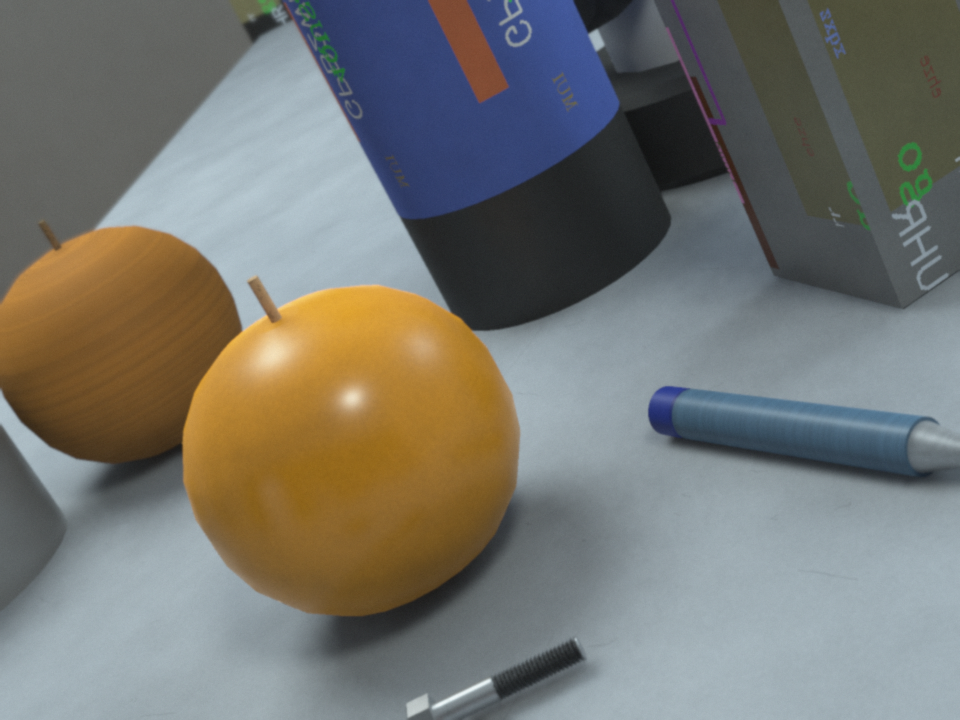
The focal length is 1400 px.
**what is distance of the marker located at (807, 430) to the camera
Report lengths in millimeters. Leave out the unit.**
271

**Need depth of the bolt located at (498, 685) from the camera. Report lengths in millimeters. Leave out the unit.**
253

**What's the distance to the point at (829, 190) from the camera position in millimeters? Leave out the unit.**
312

**The point at (24, 34) is it farther from camera than the point at (641, 250)? (yes/no)**
yes

**how far away is the point at (250, 303) from the camera in this shot
Report lengths in millimeters. Leave out the unit.**
580

**How far from the camera would you say the point at (361, 72) is in millimeters? Leave out the unit.**
391

**camera to the point at (562, 118) distance pls
Report lengths in millimeters. Leave out the unit.**
396

